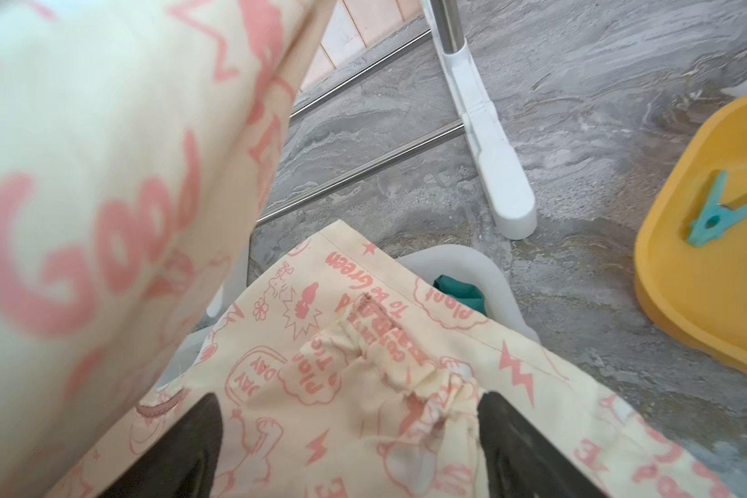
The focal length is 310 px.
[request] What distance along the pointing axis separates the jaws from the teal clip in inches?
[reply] 5.5 inches.
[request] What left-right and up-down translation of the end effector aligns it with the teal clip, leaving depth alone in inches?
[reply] Right by 10.1 inches, up by 0.0 inches.
